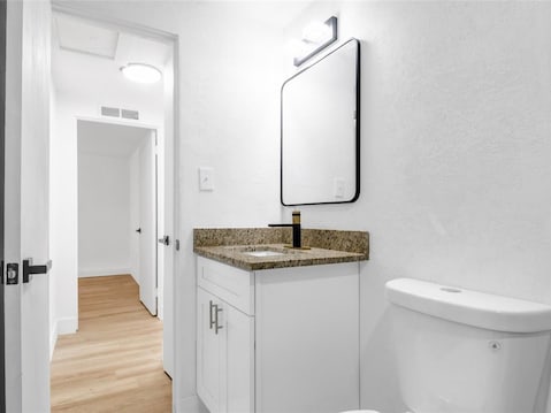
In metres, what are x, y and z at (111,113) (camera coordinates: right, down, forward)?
(-1.52, -0.86, 2.96)

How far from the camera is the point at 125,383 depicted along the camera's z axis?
196 centimetres

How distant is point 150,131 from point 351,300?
2843 mm

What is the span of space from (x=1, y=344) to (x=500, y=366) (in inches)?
55.3

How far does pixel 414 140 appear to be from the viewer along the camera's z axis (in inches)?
49.8

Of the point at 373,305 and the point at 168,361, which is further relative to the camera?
the point at 168,361

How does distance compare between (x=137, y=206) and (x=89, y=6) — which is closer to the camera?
(x=89, y=6)

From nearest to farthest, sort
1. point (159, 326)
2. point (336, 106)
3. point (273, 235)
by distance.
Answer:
point (336, 106)
point (273, 235)
point (159, 326)

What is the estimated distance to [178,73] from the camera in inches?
67.8

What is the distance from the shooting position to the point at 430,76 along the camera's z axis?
1209mm

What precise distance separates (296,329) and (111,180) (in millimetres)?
5367

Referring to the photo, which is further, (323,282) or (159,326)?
(159,326)

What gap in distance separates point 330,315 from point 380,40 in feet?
3.82

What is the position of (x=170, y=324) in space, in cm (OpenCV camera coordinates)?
(-63, 70, 193)

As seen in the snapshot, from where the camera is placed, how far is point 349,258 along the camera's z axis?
1417 millimetres

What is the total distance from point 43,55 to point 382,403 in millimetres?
1874

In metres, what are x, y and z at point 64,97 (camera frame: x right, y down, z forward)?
(-1.84, -0.95, 2.77)

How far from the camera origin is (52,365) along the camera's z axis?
84.7 inches

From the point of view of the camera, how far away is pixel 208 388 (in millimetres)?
1557

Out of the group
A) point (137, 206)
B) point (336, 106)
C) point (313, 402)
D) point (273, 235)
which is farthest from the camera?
point (137, 206)

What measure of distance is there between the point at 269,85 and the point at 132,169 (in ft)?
12.9

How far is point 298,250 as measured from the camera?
1688 mm

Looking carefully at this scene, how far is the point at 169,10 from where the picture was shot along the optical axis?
1.70 meters
